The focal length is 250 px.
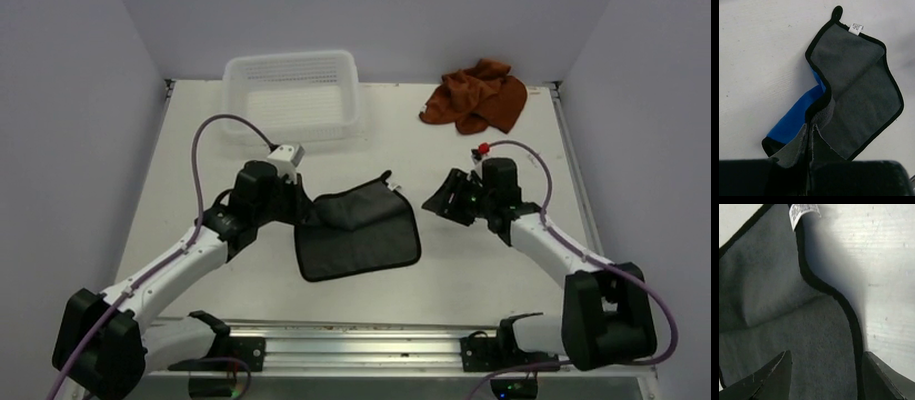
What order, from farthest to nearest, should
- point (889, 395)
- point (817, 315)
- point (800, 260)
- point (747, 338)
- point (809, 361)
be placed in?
1. point (747, 338)
2. point (809, 361)
3. point (817, 315)
4. point (800, 260)
5. point (889, 395)

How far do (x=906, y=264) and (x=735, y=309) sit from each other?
211 mm

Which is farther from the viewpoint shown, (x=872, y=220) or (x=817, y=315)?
(x=817, y=315)

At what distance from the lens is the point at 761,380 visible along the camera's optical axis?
95mm

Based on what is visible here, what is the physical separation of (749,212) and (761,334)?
144 millimetres

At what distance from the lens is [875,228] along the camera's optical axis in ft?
0.66

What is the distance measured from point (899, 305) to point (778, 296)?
13.5 centimetres

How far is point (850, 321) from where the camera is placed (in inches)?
8.73

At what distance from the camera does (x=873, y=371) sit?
0.11 meters

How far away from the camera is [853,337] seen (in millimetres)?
222

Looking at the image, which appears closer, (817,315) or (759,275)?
(817,315)

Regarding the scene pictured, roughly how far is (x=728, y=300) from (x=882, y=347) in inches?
7.63

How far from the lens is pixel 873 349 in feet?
0.70

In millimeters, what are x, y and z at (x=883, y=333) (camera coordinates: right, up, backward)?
(56, -27, -207)

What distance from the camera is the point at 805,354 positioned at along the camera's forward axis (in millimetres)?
269

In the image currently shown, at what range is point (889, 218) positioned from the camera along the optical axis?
191 millimetres

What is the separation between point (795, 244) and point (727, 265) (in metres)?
0.10

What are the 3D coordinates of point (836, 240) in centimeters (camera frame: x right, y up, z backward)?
(1.7, 5.4, -22.6)

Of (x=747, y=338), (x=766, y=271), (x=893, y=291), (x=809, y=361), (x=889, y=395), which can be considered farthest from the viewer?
(x=747, y=338)

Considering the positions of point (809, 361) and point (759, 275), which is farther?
point (759, 275)

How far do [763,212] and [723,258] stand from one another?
72mm

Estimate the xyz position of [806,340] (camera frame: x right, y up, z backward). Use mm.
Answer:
(-11, -41, -263)

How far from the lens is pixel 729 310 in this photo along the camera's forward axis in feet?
1.01
